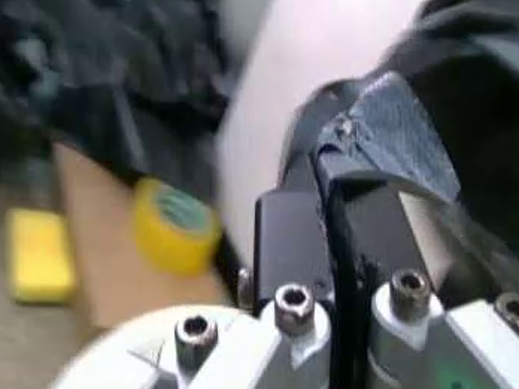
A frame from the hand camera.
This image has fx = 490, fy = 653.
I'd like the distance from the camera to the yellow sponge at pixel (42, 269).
61.9 centimeters.
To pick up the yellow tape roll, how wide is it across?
12.0 centimeters.
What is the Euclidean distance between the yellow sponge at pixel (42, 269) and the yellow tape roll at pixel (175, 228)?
17.6 centimeters.
